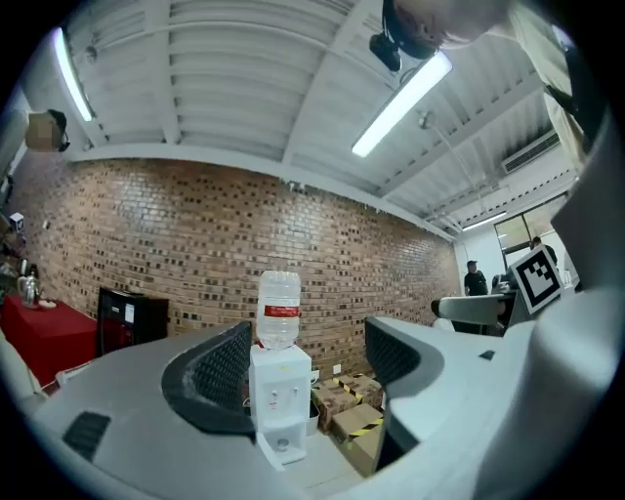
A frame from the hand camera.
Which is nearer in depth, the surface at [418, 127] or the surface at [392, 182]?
surface at [418, 127]
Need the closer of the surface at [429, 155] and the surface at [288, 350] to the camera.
surface at [288, 350]
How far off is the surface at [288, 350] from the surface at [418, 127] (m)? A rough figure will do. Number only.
2.5
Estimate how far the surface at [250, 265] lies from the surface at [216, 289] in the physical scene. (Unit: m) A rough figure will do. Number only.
0.4
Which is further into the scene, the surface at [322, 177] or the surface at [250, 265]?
surface at [322, 177]
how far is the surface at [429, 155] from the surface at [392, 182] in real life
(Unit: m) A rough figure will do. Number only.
0.7
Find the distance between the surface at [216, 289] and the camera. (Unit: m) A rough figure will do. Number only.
1.1
